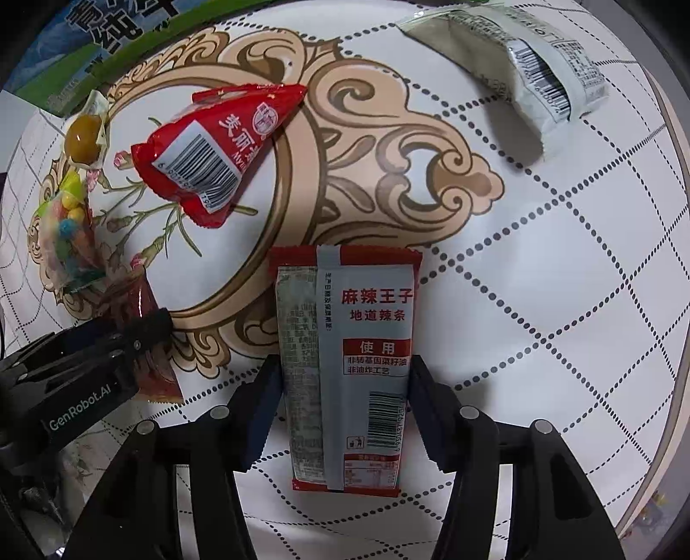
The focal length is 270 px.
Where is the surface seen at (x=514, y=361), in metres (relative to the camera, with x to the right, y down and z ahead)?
(0.077, 0.031, 0.101)

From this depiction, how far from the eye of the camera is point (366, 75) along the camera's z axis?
0.091m

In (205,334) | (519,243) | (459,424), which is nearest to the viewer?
(459,424)

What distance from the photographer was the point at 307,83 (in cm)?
9.4

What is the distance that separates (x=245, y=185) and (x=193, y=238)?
0.039 meters

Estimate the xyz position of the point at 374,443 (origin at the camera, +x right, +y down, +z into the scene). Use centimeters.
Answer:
(1.3, 6.7, 10.5)

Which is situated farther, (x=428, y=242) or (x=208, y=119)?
(x=428, y=242)

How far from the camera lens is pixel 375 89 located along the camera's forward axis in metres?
0.093

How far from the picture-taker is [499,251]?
0.096m

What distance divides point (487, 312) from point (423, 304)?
2.9cm

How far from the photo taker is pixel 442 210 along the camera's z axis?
100mm

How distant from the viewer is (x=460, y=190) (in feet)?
0.318

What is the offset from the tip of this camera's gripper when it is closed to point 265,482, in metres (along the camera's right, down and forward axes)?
(-0.054, 0.092, 0.011)

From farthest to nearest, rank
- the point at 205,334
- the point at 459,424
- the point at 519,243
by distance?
1. the point at 205,334
2. the point at 519,243
3. the point at 459,424

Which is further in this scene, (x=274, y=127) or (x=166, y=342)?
(x=166, y=342)

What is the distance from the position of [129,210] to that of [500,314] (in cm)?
20.8

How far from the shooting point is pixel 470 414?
66mm

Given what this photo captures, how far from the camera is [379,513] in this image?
13.0 cm

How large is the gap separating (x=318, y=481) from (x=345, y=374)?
69mm

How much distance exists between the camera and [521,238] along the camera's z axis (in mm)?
94

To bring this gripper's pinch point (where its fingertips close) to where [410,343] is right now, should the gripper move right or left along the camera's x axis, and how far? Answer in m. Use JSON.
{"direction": "right", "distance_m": 0.024}

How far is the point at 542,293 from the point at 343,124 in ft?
0.374

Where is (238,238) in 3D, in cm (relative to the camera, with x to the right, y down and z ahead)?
(-4.9, -2.4, 11.4)

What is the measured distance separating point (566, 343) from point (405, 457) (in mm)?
102

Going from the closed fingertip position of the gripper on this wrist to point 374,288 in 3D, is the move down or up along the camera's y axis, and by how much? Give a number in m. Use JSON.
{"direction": "up", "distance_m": 0.038}

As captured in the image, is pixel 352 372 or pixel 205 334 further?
pixel 205 334

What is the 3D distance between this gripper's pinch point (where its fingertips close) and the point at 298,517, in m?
0.134
